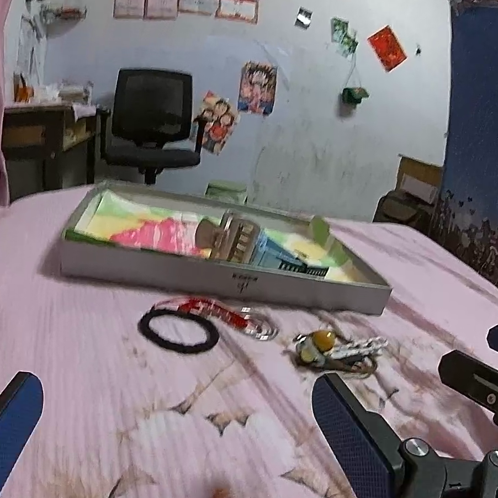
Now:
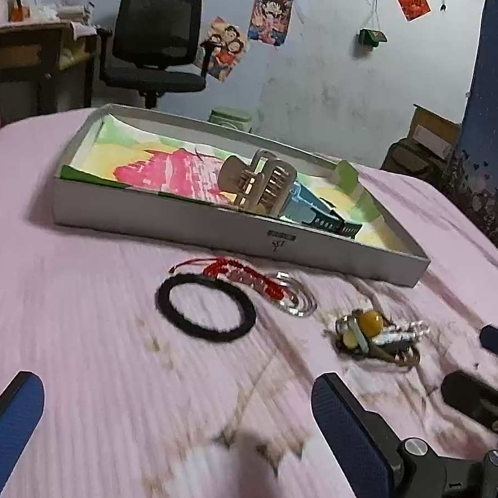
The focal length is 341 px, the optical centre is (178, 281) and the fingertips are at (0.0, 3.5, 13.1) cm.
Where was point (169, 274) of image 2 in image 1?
[150, 309]
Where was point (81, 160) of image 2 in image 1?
[83, 228]
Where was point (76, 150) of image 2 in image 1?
[78, 219]
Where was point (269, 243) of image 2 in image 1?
[235, 285]
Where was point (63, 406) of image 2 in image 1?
[60, 405]
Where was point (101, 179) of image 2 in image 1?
[98, 240]
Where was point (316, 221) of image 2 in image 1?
[282, 267]
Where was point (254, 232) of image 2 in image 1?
[222, 276]
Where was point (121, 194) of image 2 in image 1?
[113, 250]
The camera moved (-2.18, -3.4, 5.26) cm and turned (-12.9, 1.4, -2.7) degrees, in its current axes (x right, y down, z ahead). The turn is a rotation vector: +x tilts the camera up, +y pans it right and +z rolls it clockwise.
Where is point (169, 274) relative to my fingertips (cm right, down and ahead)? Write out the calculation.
In image 1: (150, 309)
Lens distortion: small
Without the rotation = (150, 309) rotated by (12.9, -1.4, 2.7) degrees = (142, 230)
Shift in y = 230 - 274 = -44 px
Pixels from centre = 230 - 281 = -51 px
Depth = (focal length * move down - pixels from centre * move ahead) / shift = (341 * (-3.4) - (-51) * 5.26) / (-44) = (-1159.4 - (-268.26)) / (-44) = -891.14 / (-44) = 20.3 cm
Right of the camera = (x - centre x) * depth / focal length = (169 - 178) * 20.3 / 341 = -0.5 cm
Down from the camera = (y - centre y) * depth / focal length = (274 - 281) * 20.3 / 341 = -0.4 cm
From the fingertips = (right, down, depth) - fingertips = (-0.5, -0.4, 20.3) - (0.0, 3.5, 13.1) = (-0.5, -3.9, 7.2) cm
If I closed now, would that point be between the fingertips? no
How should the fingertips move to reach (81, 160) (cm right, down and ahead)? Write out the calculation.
In image 1: (83, 228)
Lens distortion: too large to triangulate
Estimated depth ≈ 29.6 cm
Right of the camera ≈ -9.0 cm
Down from the camera ≈ -11.3 cm
From the fingertips = (right, down, depth) - fingertips = (-9.0, -11.3, 29.6) - (0.0, 3.5, 13.1) = (-9.0, -14.8, 16.5) cm
If I closed now, would that point be between the fingertips? no
